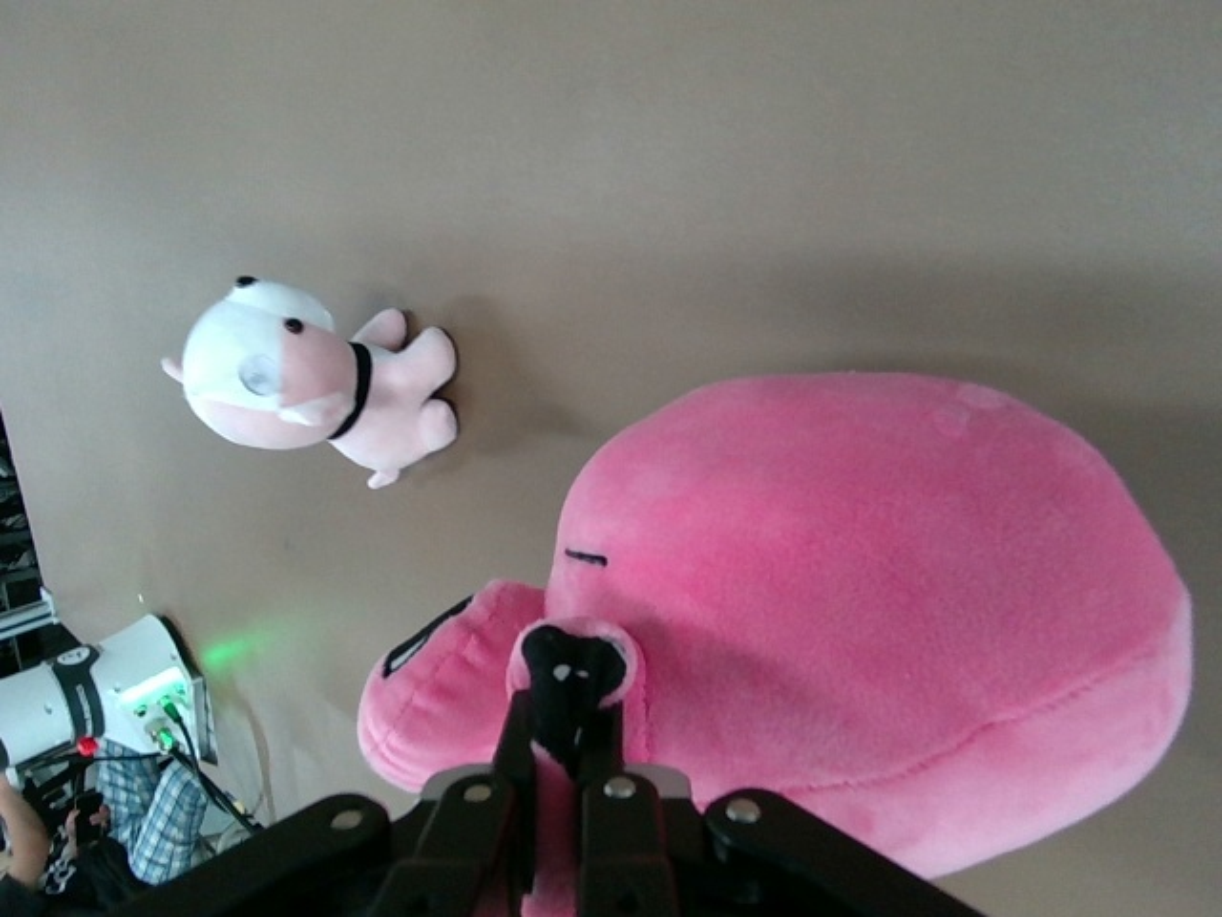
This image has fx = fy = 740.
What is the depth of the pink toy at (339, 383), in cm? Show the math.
Real size ~ 18.5 cm
Opposite edges: (189, 335), (455, 421)
Size in pixels = sqrt((455 - 189)**2 + (421 - 335)**2) = 280 px
Distance = focal length * real size / size in pixels = 740 * 18.5 / 280 = 48.9 cm
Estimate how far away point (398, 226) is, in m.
0.568
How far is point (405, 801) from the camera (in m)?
0.789
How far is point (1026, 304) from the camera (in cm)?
32.1
